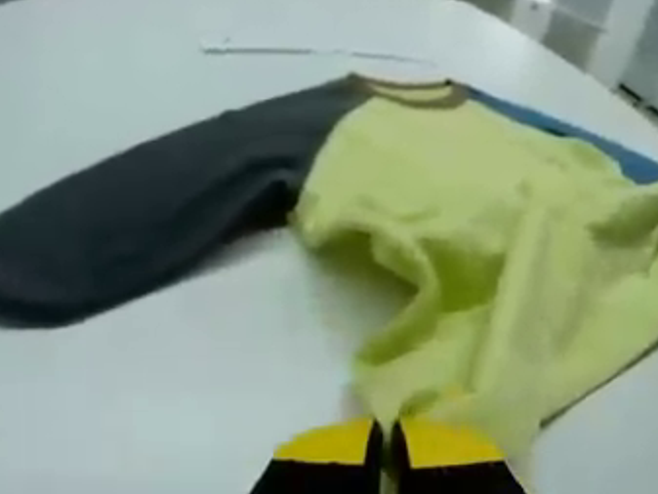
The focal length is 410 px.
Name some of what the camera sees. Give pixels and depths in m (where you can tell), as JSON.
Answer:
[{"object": "white table", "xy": [36, 430]}, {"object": "thin pale strip", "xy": [311, 49], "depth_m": 0.463}]

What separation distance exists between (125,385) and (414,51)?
0.535 meters

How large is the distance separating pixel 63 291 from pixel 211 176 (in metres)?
0.116

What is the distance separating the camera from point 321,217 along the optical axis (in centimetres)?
22.6

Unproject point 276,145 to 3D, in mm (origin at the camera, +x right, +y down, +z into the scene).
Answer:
(-38, -71, 285)

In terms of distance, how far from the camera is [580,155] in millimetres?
336

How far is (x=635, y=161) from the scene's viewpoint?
39.7 centimetres

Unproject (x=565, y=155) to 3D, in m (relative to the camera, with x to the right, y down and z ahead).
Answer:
(0.221, -0.088, 0.340)

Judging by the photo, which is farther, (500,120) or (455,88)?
(455,88)

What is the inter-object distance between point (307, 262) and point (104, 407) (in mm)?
123

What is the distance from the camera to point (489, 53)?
0.607 m

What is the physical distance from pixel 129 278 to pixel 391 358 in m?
0.130

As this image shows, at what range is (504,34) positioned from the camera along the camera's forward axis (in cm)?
77.9

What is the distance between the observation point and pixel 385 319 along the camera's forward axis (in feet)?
0.626

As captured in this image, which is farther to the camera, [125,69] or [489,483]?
[125,69]

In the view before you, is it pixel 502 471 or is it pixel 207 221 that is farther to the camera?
pixel 207 221

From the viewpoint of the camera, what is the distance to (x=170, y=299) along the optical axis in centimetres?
18.5

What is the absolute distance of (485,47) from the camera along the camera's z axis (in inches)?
24.91
